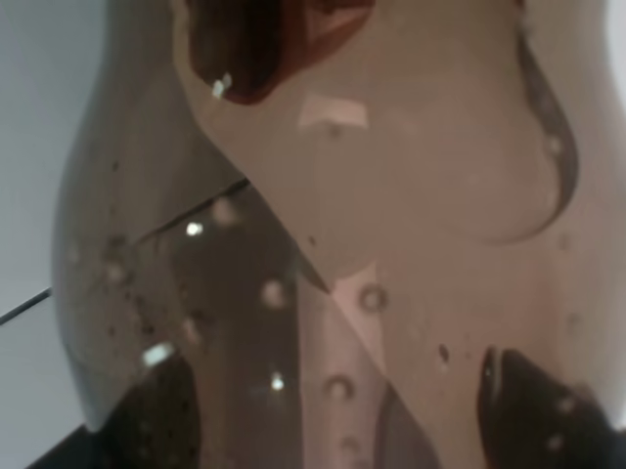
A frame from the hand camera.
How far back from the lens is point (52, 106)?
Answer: The depth is 485 mm.
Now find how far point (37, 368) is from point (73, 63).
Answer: Somewhere around 248 mm.
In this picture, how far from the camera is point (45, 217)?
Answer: Somewhere near 464 mm.
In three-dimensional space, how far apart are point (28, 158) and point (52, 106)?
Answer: About 48 mm.
